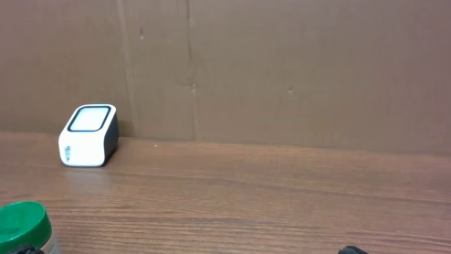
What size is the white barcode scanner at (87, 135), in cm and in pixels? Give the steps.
Real size ≈ 11.0 cm
Edge pixels: (60, 135), (118, 135)
Size in the image = 118 - 60 = 58 px
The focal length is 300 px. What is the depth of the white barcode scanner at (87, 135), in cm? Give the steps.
Depth = focal length * real size / size in the image = 300 * 11.0 / 58 = 56.9 cm
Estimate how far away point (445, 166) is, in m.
0.510
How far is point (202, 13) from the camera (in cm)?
54.8
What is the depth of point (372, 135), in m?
0.566
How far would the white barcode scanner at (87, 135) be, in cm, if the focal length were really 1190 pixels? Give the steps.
Depth = focal length * real size / size in the image = 1190 * 11.0 / 58 = 225.7 cm
